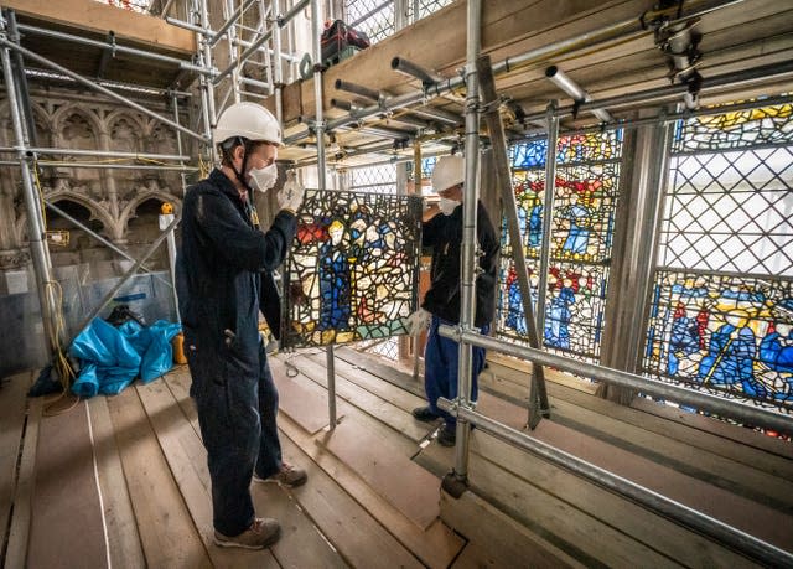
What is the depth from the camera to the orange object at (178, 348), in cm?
380.1
